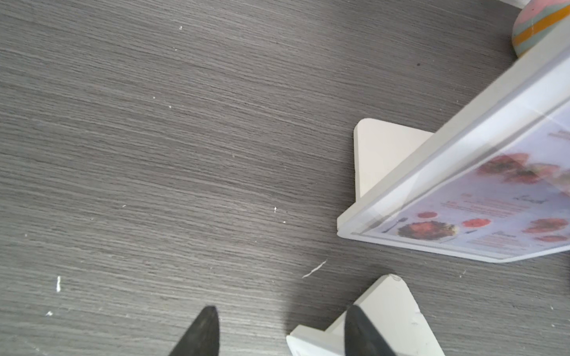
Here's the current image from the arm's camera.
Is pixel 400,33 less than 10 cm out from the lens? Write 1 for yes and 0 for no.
0
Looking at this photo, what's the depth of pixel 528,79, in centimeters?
8.3 cm
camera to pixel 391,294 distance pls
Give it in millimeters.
212 mm
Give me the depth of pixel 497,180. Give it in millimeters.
129 mm
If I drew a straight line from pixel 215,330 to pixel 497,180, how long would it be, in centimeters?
13.9 cm
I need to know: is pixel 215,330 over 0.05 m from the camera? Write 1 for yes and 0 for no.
1
